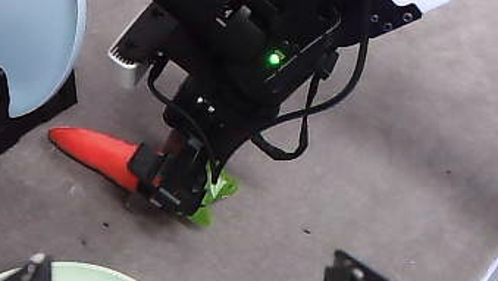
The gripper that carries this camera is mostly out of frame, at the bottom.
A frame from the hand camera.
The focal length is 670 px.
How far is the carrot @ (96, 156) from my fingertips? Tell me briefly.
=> approx 44.2cm
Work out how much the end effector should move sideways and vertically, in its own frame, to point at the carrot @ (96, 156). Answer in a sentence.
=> The gripper should go 8.1cm to the left and 14.0cm down.
